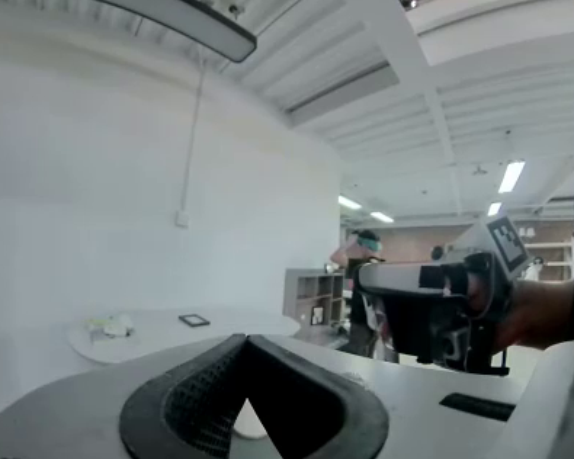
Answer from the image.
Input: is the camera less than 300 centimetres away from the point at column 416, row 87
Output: Yes.
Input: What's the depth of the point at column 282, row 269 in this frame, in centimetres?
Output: 195.3 centimetres.
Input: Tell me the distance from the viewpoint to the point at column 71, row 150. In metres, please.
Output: 0.786 metres.
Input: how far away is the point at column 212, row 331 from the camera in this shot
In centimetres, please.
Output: 97.8 centimetres.
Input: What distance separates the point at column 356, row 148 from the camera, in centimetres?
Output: 283.7 centimetres.
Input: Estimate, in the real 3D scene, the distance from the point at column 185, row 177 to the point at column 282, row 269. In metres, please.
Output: 1.138 metres.
